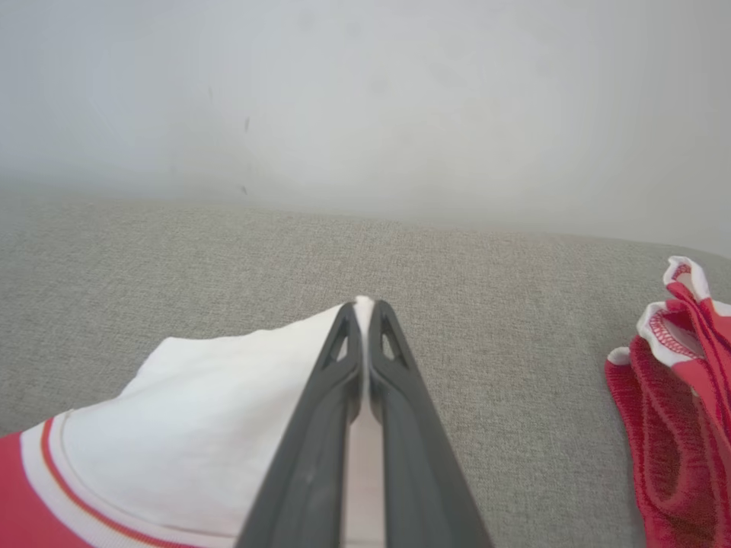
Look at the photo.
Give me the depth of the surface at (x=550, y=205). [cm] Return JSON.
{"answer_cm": 44.8}

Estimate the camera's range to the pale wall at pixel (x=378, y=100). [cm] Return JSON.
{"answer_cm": 40.2}

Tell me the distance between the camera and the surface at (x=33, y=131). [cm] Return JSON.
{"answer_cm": 48.8}

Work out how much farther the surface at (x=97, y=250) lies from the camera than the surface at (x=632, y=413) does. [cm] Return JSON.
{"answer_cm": 12.0}

